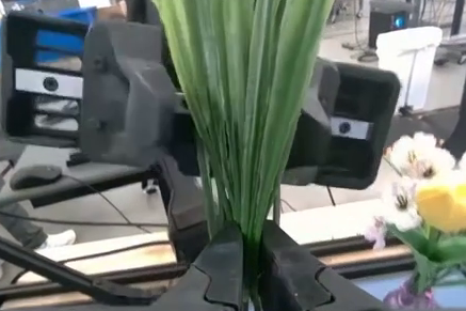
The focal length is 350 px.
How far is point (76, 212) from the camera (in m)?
0.85
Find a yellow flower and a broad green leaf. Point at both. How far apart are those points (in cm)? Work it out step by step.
Yellow flower: at (454, 197), depth ~ 18.5 cm
Broad green leaf: at (462, 248), depth ~ 23.1 cm
Offset across the image ~ 5.2 cm
Depth offset = 23.1 - 18.5 = 4.6 cm
Straight-line distance = sqrt(offset across the image**2 + depth offset**2) = sqrt(5.2**2 + 4.6**2) = 6.9 cm
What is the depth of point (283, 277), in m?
0.07
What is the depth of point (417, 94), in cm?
287.3
